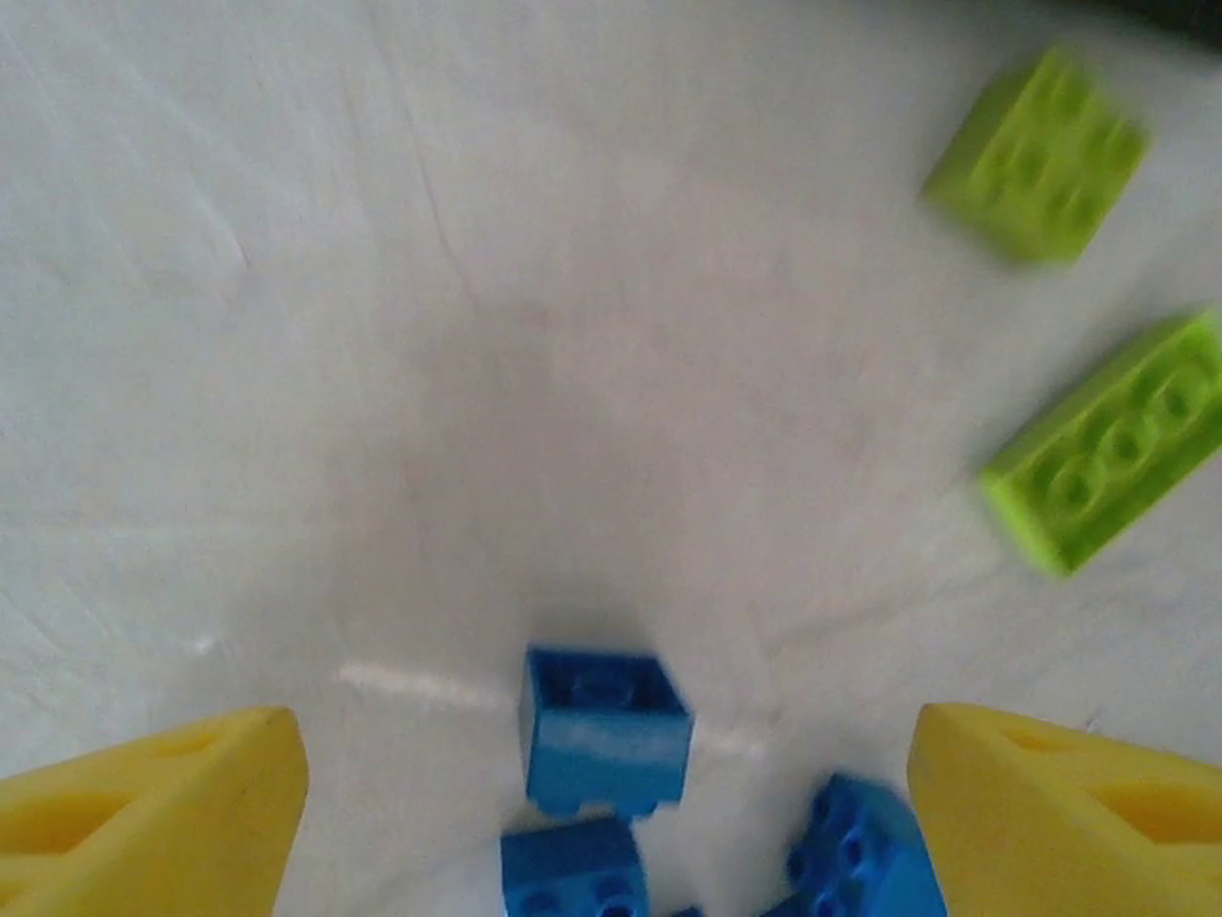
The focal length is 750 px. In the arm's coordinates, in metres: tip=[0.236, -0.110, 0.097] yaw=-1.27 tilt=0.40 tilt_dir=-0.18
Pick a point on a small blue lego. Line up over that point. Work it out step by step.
Small blue lego: at (604, 730)
Going straight down, the gripper lands at: (536, 581)
Offset right in the image ~ 0.009 m
Offset up in the image ~ -0.023 m
Image right, in the arm's axes = (cos(yaw), sin(yaw)) = (cos(-1.27), sin(-1.27)) = (0.296, -0.955)
Image up, in the arm's axes = (-sin(yaw), cos(yaw)) = (0.955, 0.296)
Move = offset right * image right + offset up * image up = 0.009 * (0.296, -0.955) + (-0.023) * (0.955, 0.296) = (-0.019, -0.015) m
Goal = tip + move = (0.236, -0.110) + (-0.019, -0.015) = (0.217, -0.125) m
Length of the move = sqrt((-0.019)**2 + (-0.015)**2) = 0.024 m
Lined up before moving (within 0.02 m)? 0.024 >= 0.02, so no
